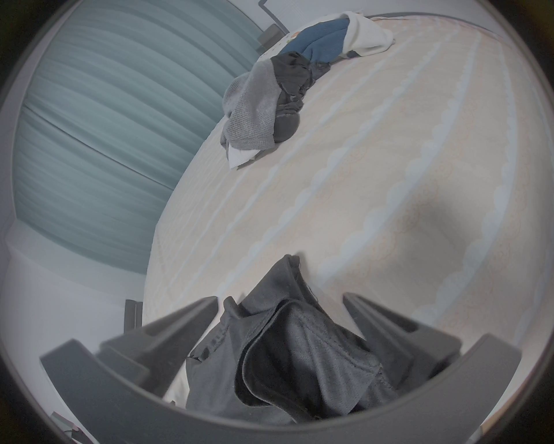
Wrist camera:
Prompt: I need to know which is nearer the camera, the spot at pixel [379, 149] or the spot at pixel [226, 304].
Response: The spot at pixel [379, 149] is the nearer one.

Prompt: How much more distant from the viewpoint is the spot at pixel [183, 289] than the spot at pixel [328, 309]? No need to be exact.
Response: 186 mm farther.

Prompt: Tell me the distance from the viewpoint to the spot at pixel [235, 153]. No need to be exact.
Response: 270 mm, roughly.

